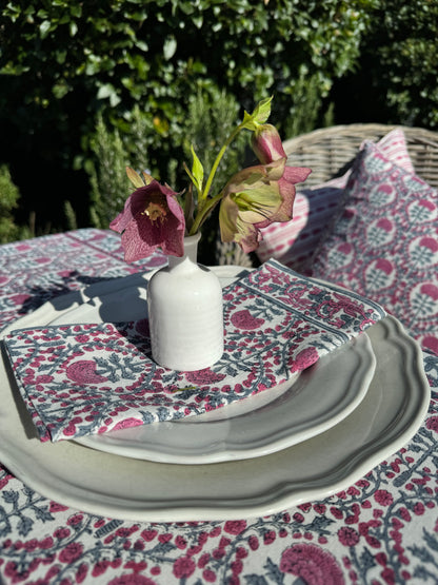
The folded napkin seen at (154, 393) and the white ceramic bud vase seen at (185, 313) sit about 6 centimetres from each other.
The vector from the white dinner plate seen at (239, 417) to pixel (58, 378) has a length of 12 centimetres.
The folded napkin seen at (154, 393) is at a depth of 49 centimetres.
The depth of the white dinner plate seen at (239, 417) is 47 centimetres.
